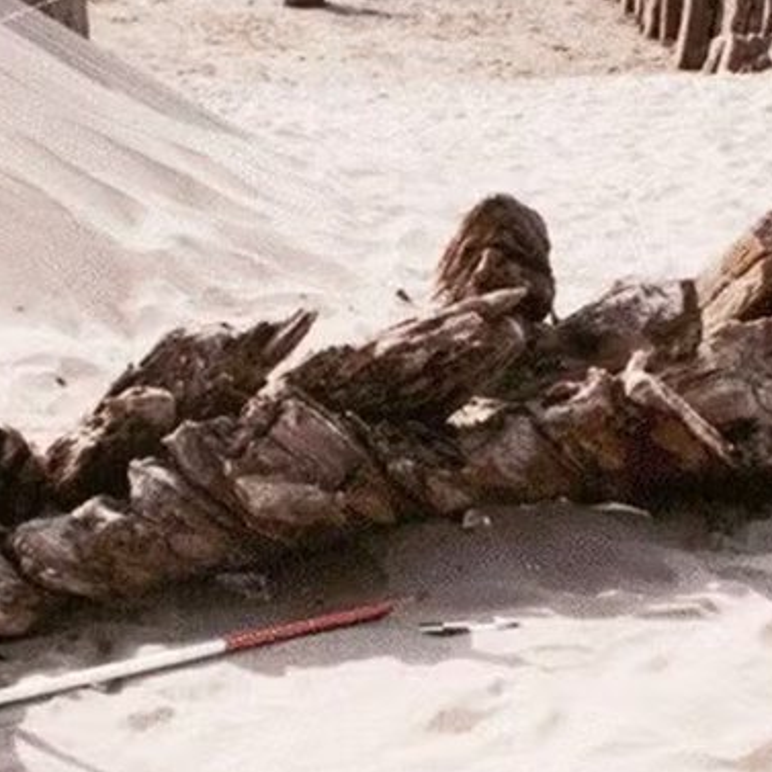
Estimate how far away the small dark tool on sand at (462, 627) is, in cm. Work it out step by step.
Opposite edges: (418, 630), (521, 625)
Real span ≈ 26.0 cm
Apparent span = √((521 − 418)² + (630 − 625)²) = 103 px
Focal length ≈ 1430 px
Depth = focal length × real span / apparent span = 1430 × 26.0 / 103 = 361.0 cm
